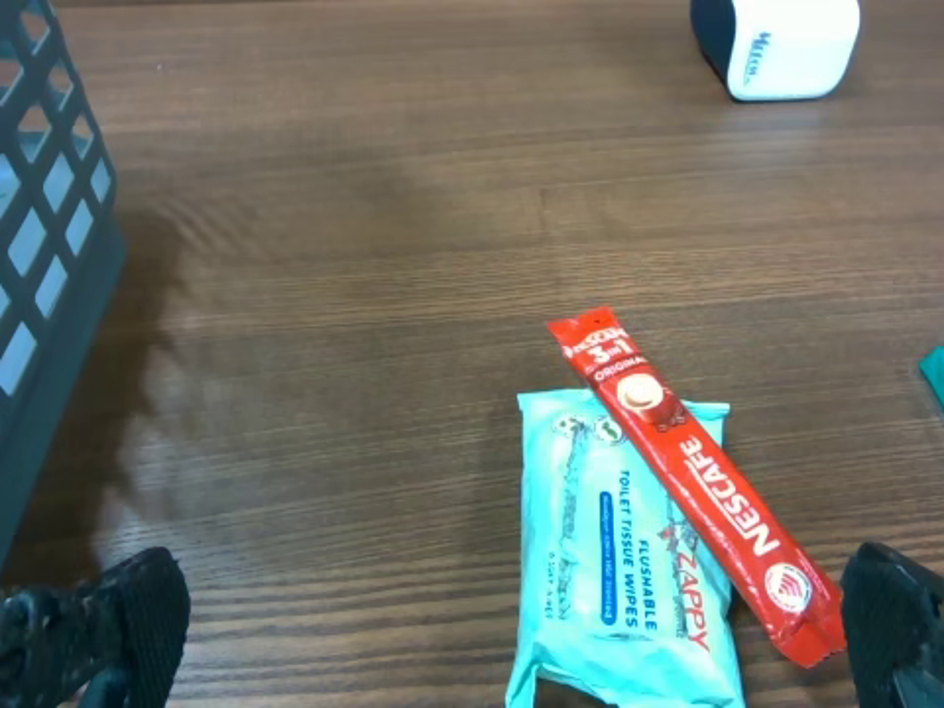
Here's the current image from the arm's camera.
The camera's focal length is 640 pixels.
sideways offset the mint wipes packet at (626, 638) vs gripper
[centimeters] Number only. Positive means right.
3.3
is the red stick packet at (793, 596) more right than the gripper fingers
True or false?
true
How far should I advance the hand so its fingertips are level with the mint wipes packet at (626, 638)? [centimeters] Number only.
6.2
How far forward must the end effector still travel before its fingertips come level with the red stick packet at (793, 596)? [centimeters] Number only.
7.4
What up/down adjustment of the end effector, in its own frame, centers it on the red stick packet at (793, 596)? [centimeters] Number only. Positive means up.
-8.2
